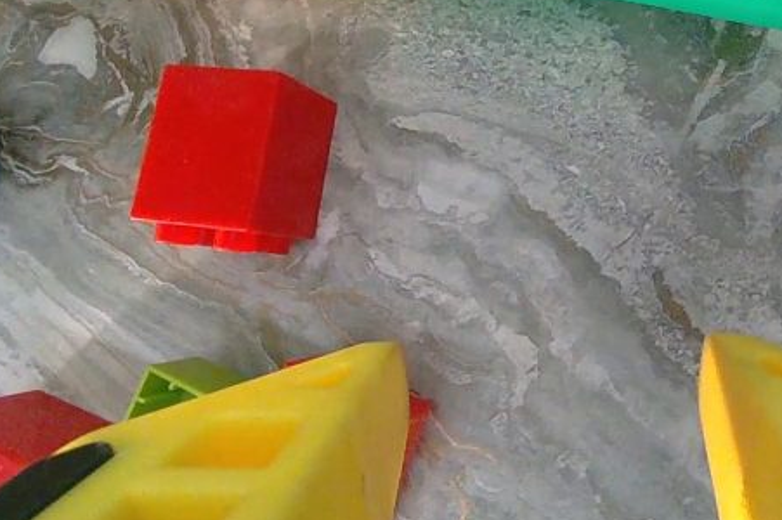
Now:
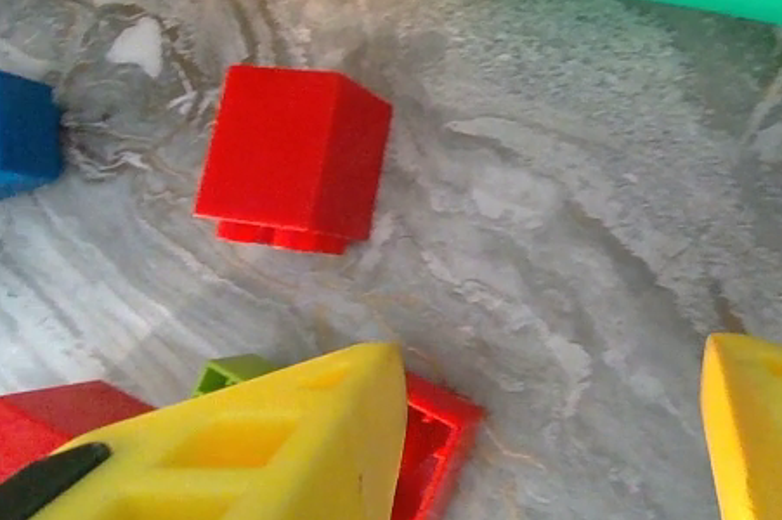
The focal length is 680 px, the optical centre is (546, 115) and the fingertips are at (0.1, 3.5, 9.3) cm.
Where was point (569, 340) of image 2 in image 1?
[516, 332]
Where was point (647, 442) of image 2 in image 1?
[594, 429]
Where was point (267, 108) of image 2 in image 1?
[207, 108]
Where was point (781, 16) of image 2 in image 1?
[715, 9]
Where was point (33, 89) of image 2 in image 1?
out of view
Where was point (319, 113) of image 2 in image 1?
[261, 112]
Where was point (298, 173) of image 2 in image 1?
[238, 174]
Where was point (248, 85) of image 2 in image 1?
[186, 85]
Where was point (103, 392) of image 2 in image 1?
[42, 402]
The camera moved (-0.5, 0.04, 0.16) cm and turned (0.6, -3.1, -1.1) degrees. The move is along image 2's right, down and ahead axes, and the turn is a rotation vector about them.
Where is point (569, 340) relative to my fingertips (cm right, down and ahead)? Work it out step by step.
Match in image 1: (516, 332)
Lens distortion: small
Corrected for the turn = (516, 332) rotated by (-0.6, 3.1, 1.1) degrees = (549, 339)
Disparity in x = 549 - 569 = -20 px
Pixels from centre = 549 - 546 = 3 px
Depth = (focal length * move right - pixels from centre * move ahead) / disparity = (680 * (-0.5) - 3 * 0.16) / (-20) = (-340 - 0.48) / (-20) = -340.48 / (-20) = 17.0 cm
Right of the camera = (x - centre x) * depth / focal length = (569 - 546) * 17.0 / 680 = 0.6 cm
Down from the camera = (y - centre y) * depth / focal length = (340 - 115) * 17.0 / 680 = 5.6 cm
From the fingertips = (right, down, depth) - fingertips = (0.6, 5.6, 17.0) - (0.1, 3.5, 9.3) = (0.5, 2.1, 7.7) cm
Is that point where the fingertips would close? no
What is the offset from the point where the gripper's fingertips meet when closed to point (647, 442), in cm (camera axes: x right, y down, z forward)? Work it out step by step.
Match in image 1: (594, 429)
Lens distortion: small
Corrected for the turn = (594, 429) rotated by (-0.6, 3.1, 1.1) degrees = (625, 441)
Disparity in x = 625 - 647 = -22 px
Pixels from centre = 625 - 546 = 79 px
Depth = (focal length * move right - pixels from centre * move ahead) / disparity = (680 * (-0.5) - 79 * 0.16) / (-22) = (-340 - 12.64) / (-22) = -352.64 / (-22) = 16.0 cm
Right of the camera = (x - centre x) * depth / focal length = (647 - 546) * 16.0 / 680 = 2.4 cm
Down from the camera = (y - centre y) * depth / focal length = (442 - 115) * 16.0 / 680 = 7.7 cm
From the fingertips = (right, down, depth) - fingertips = (2.4, 7.7, 16.0) - (0.1, 3.5, 9.3) = (2.3, 4.2, 6.7) cm
Is that point where the fingertips would close? no
